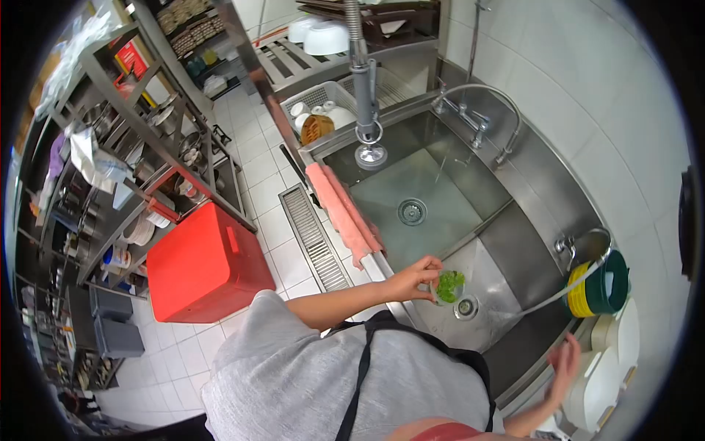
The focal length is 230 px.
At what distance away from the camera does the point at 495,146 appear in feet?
2.095

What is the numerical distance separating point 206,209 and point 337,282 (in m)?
0.880

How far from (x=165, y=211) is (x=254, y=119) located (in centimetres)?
173.6

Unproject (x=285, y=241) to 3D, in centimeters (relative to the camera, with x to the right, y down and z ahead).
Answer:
(-45.9, 12.5, 149.9)

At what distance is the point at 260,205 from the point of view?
1654mm

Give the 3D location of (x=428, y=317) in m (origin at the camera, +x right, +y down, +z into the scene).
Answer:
(0.306, 0.375, 0.818)

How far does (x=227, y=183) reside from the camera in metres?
1.499

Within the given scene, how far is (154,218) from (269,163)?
107.8cm

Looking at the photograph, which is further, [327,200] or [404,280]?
[327,200]

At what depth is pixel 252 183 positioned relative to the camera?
1734 millimetres

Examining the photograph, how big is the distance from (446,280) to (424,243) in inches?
16.30

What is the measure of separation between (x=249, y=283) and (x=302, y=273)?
18.02 inches

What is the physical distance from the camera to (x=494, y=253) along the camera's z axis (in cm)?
78.9

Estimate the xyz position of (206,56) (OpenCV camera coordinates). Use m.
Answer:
(-2.074, -2.385, 2.027)

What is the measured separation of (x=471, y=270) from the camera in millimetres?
862

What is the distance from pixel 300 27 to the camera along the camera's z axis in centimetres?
58.2

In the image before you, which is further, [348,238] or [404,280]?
[348,238]

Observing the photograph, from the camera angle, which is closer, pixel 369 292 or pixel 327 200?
pixel 369 292

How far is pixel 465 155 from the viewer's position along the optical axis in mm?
770

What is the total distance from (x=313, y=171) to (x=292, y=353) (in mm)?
564

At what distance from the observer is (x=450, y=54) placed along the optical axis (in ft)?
1.947
